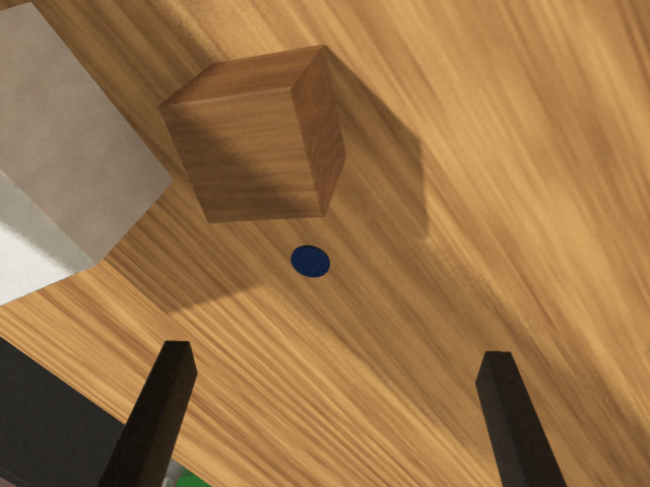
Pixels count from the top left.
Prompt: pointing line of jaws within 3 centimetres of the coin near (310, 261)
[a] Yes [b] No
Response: [b]

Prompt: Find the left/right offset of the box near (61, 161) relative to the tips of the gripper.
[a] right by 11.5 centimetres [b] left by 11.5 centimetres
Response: [b]

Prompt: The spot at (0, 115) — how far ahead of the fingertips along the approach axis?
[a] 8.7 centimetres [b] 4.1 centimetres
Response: [a]

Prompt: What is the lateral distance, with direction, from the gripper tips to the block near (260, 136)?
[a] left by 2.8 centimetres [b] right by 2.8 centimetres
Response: [a]

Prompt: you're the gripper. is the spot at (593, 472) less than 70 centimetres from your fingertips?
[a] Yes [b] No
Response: [a]

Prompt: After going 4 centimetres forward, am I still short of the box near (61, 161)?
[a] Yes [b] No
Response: [a]

